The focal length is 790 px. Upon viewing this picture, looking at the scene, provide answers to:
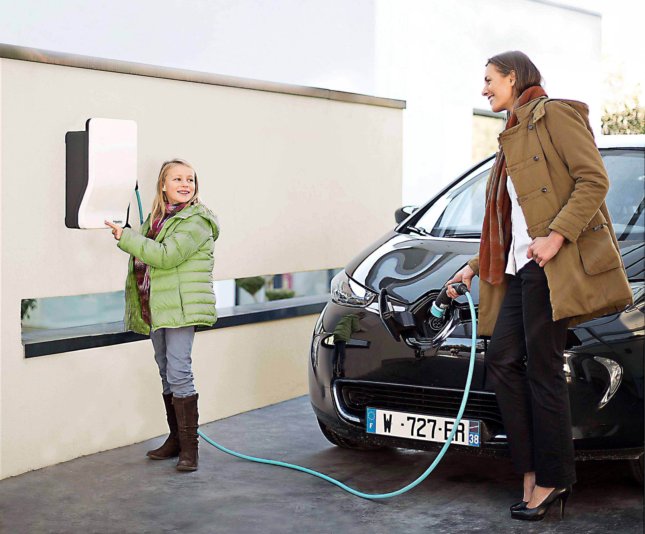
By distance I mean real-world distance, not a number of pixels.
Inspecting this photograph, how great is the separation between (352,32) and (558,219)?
4354 mm

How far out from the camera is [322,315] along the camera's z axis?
3.74m

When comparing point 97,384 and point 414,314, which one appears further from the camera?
point 97,384

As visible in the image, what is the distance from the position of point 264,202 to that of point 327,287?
115cm

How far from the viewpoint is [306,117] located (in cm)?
528

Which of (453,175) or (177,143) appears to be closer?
(177,143)

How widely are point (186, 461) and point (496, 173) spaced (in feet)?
6.57

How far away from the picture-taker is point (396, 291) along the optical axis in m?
3.48

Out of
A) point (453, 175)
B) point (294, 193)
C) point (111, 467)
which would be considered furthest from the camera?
point (453, 175)

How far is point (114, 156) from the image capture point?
382cm

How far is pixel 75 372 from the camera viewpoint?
3.96 m

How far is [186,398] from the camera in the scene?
3816 millimetres

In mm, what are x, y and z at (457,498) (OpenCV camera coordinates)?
(584, 998, 3412)

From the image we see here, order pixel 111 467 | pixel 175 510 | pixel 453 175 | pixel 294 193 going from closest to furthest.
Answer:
pixel 175 510, pixel 111 467, pixel 294 193, pixel 453 175

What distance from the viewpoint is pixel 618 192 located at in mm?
3664

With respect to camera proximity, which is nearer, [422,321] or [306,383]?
[422,321]

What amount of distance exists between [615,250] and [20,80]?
8.92 feet

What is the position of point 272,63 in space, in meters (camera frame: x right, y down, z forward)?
(-0.37, -1.51, 5.86)

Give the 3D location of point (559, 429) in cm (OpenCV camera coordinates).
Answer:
(89, 61, 298)

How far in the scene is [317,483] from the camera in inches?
143

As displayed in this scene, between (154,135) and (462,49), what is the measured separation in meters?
4.96

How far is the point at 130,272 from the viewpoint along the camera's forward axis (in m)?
3.88

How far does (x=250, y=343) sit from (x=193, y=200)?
1.38 metres
